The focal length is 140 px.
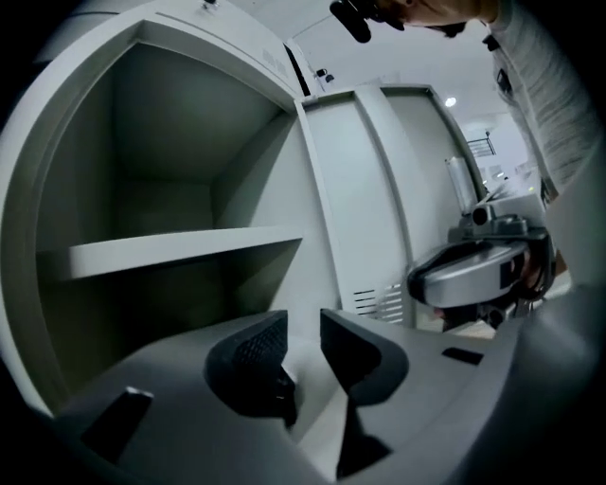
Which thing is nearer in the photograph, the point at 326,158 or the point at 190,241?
the point at 190,241

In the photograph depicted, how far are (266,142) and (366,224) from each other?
0.236m

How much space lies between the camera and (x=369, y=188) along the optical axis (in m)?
0.171

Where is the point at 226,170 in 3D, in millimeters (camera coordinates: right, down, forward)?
(-200, -192, 323)

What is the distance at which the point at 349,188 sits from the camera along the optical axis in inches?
7.04

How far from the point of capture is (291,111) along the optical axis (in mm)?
188

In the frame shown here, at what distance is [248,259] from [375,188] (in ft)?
0.937

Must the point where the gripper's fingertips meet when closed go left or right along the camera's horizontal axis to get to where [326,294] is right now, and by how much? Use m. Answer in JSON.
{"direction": "right", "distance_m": 0.028}

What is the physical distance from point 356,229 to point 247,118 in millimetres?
260

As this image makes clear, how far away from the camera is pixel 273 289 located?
11.15 inches

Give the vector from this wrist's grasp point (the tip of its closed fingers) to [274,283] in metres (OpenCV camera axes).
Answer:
(-0.067, 0.028, 0.170)

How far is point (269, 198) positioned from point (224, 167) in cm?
19.3

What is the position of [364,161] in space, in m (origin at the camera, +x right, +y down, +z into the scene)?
(0.081, -0.111, 0.169)

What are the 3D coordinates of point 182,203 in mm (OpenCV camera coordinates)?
(-330, -110, 313)

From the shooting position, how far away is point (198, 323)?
31.5 cm

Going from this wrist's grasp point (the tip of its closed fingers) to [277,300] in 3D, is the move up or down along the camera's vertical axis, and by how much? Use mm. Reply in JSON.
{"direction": "down", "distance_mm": 65}

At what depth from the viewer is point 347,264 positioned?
0.616ft

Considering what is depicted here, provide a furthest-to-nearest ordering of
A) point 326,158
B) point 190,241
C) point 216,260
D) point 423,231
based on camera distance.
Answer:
1. point 216,260
2. point 326,158
3. point 423,231
4. point 190,241

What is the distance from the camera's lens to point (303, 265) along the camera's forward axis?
238 millimetres

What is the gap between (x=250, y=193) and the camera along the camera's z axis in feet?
0.929

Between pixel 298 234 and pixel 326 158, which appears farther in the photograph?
pixel 298 234

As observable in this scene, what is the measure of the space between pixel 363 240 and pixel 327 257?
5.9 centimetres

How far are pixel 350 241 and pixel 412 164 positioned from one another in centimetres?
13.3

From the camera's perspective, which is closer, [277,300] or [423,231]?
[423,231]

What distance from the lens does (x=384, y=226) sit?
0.170 meters

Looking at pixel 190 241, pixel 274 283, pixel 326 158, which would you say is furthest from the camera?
pixel 274 283

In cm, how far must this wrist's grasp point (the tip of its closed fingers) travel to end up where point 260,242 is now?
9.8
